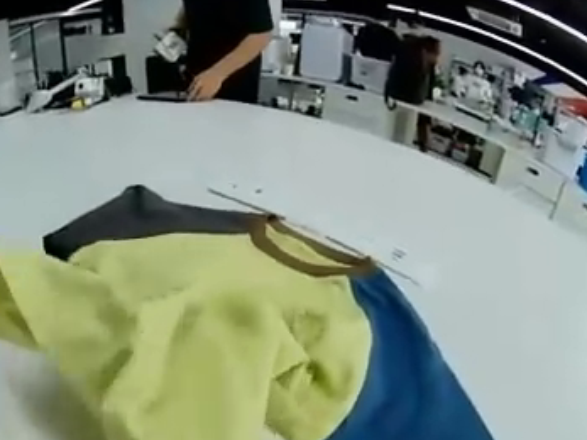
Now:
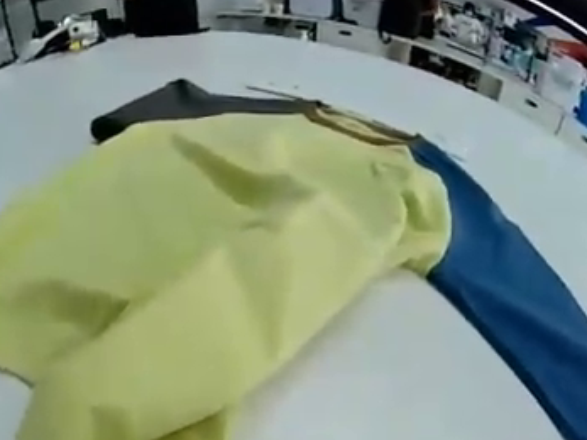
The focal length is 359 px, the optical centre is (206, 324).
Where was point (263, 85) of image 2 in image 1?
[225, 188]
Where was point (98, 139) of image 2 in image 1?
[50, 254]
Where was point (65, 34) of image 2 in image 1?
[71, 89]
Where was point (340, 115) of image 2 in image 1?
[289, 234]
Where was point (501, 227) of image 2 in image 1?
[430, 377]
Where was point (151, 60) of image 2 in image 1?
[142, 131]
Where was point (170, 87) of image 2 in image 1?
[126, 194]
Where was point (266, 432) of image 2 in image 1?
out of view
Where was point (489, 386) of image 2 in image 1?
out of view
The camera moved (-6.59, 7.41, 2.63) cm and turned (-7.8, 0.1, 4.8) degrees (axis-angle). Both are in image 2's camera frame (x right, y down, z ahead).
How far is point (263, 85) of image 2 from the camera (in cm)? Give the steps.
In image 1: (225, 188)
Lens distortion: too large to triangulate
Estimated depth ≈ 40.1 cm
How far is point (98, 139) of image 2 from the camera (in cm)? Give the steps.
In image 1: (50, 254)
Lens distortion: too large to triangulate
Estimated depth ≈ 30.8 cm
